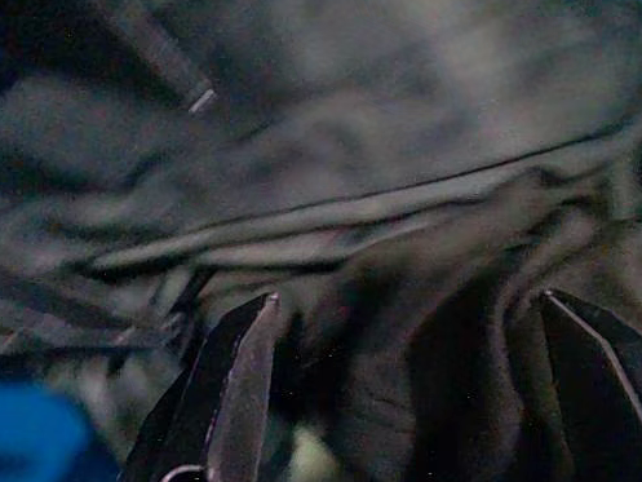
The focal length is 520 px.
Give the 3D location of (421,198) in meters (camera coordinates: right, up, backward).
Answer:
(0.025, 0.011, -0.129)

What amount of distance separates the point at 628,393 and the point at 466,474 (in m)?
0.04

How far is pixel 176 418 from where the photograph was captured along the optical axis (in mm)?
70

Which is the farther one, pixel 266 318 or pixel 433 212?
pixel 433 212

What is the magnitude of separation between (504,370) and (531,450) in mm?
16

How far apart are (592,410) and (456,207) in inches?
2.64

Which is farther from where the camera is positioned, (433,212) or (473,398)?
(433,212)

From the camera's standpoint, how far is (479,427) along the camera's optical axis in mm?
104

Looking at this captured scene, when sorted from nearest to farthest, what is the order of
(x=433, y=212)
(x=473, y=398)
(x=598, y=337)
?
(x=598, y=337) → (x=473, y=398) → (x=433, y=212)

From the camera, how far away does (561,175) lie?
0.14 meters

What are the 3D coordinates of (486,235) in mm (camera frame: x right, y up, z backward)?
(44, 1, -138)

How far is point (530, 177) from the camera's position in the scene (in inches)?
5.60

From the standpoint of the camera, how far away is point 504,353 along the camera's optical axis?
106mm

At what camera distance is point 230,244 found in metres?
0.13

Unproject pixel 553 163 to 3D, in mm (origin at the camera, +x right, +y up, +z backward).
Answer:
(65, 22, -142)

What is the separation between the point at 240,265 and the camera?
0.13 meters

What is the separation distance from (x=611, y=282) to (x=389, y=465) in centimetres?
6.5

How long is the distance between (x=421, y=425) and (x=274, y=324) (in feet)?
0.17

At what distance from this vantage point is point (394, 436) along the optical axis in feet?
0.37

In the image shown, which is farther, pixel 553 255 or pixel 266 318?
pixel 553 255

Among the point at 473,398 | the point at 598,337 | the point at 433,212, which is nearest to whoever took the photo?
the point at 598,337

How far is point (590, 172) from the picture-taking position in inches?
5.54
